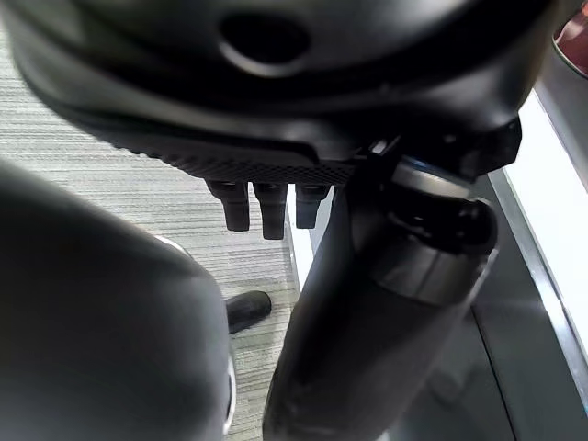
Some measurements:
1. What's the camera-distance offset of point <378, 365> beyond point <352, 19>? No need to be exact. Use a full sentence.
The distance from the camera to point <378, 365> minus the distance to point <352, 19> comes out to 29 mm.
2. Where along the depth axis is point <83, 375>, counting from the camera? No need to be exact. Use a full sentence.
Looking through the camera, point <83, 375> is about 70 mm away.
3. What's the depth to point <400, 295>? No need to be exact. Use a full sentence.
From where the picture was taken, point <400, 295> is about 61 mm away.
4. Can you tell how far point <289, 142> is from the camera? No need to be exact. Use a full sentence.
Measured from the camera, point <289, 142> is 60 mm away.
5. Please determine how far apart point <83, 375> and point <294, 344> are. No need to be exact. Use a full sentence.
The 3D distance between point <83, 375> and point <294, 344> comes to 55 mm.
6. What depth would a depth sensor at the camera report for point <398, 254>? No need to be exact. Use a full sentence.
Point <398, 254> is at a depth of 58 mm.
7. How far apart, point to point, are point <398, 254> and point <289, 142>? No need to be exact. Use a full sentence.
The direct distance between point <398, 254> and point <289, 142> works out to 33 mm.
